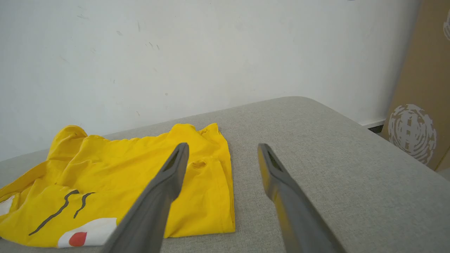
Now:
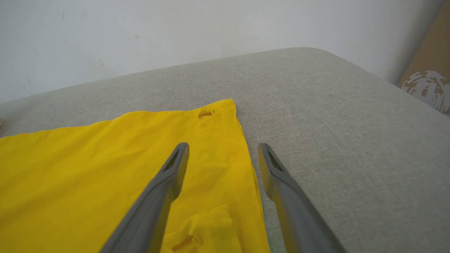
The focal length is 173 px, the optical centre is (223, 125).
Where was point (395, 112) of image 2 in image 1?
[347, 145]
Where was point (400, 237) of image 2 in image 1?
[335, 218]
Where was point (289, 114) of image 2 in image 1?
[274, 149]
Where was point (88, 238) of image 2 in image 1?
hidden
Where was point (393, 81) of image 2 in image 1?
[382, 114]
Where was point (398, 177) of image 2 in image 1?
[338, 186]
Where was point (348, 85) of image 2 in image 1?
[318, 127]
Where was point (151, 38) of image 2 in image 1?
[176, 95]
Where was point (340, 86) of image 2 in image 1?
[312, 128]
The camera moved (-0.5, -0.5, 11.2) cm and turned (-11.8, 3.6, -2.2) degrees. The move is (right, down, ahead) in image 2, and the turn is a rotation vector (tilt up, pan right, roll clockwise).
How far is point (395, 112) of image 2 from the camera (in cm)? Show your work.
In image 1: (347, 145)
Lens distortion: too large to triangulate
Estimated depth ~ 18.9 cm
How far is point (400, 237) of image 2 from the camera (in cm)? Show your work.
In image 1: (335, 218)
Lens distortion: too large to triangulate
Estimated depth ~ 10.4 cm
